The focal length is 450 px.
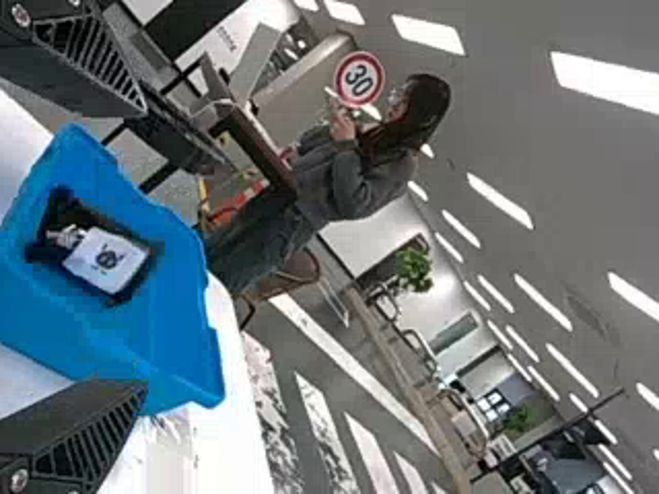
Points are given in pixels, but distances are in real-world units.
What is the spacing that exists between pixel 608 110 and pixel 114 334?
131.44 inches

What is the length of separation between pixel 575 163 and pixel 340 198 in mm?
2920

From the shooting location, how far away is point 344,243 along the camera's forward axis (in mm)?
8149

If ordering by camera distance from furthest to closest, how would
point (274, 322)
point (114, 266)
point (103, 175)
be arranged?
1. point (274, 322)
2. point (103, 175)
3. point (114, 266)

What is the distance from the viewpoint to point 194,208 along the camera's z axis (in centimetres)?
391.7

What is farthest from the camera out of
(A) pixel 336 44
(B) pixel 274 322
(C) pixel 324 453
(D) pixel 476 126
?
(A) pixel 336 44

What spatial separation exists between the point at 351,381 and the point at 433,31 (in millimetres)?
3512

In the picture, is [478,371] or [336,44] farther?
[478,371]

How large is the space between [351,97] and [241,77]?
8.505 ft

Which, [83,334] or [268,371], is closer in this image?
[83,334]

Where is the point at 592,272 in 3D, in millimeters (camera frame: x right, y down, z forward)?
(2620, 258, 4561)

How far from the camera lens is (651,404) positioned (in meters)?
5.272

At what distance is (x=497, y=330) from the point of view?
822.6cm

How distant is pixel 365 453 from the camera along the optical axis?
353.2 centimetres

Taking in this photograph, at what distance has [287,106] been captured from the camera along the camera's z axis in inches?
221.15

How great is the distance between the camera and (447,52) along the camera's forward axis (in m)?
4.244

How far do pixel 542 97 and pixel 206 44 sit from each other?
5.256 meters

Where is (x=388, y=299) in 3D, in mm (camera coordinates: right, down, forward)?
(1060, 961, 8252)

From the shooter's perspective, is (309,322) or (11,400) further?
(309,322)

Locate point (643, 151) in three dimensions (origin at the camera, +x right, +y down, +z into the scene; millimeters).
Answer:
(2000, -613, 2914)

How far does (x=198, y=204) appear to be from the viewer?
410.1 cm

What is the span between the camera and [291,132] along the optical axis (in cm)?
575.3

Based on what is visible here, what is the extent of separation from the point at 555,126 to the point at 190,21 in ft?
18.344
